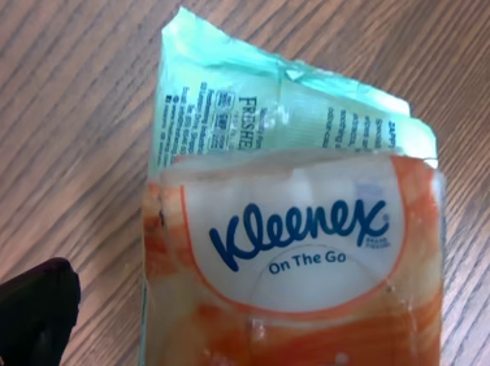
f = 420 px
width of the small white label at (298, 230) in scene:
0.9in.
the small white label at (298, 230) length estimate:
1.4in.
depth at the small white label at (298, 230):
2.8in.
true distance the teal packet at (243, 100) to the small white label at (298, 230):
1.5in.
